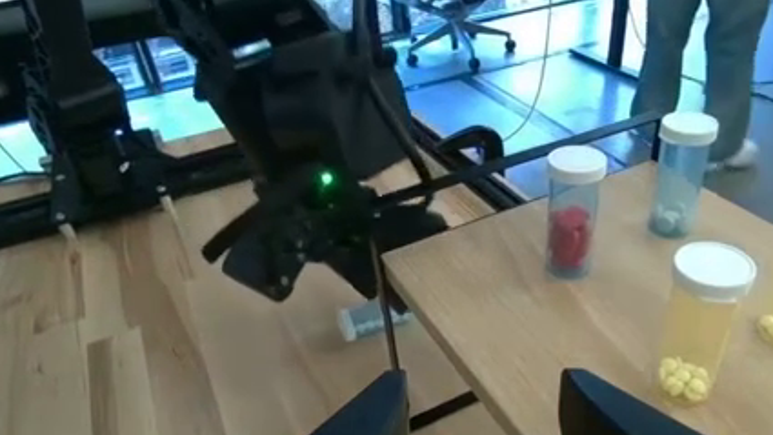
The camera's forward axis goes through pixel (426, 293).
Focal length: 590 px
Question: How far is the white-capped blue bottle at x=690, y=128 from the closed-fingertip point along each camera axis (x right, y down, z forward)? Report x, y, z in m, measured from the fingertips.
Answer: [0.111, -0.097, 0.174]

